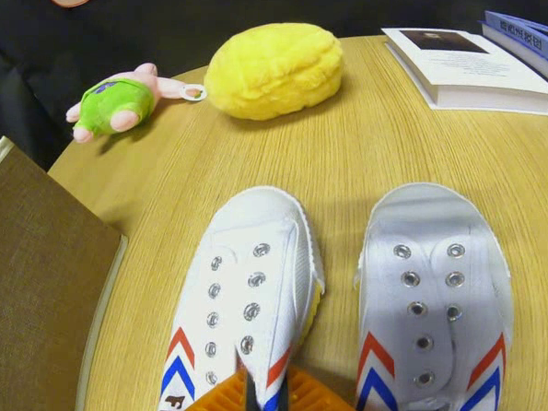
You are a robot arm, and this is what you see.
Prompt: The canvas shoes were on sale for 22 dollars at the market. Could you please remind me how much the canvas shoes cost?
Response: The canvas shoes cost 22 dollars.

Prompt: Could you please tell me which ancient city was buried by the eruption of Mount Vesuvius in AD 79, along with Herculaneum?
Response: Pompeii

Prompt: What's the camera's distance to point 424,49? Use a full sentence.
Response: Relative to the camera, point 424,49 sits at a depth of 11.9 in.

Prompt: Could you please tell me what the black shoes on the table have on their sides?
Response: The shoes are actually white, and they have red and blue chevron stripes on their sides.

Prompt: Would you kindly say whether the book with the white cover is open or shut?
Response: The book is shut and lying flat on the table.

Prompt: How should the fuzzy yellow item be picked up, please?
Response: Please grip it gently around its middle, as it looks soft and could be squashed.

Prompt: For this image, determine the depth of the yellow plush seen at 274,70. Use a full sentence.
Response: In this image, the depth of the yellow plush seen at 274,70 is roughly 10.1 in.

Prompt: Which is nearer to the camera, would you say: the small green-and-pink toy seen at 117,103 or point 19,293? Use a full sentence.
Response: Comparing the small green-and-pink toy seen at 117,103 and point 19,293, the smaller distance from the camera belongs to point 19,293.

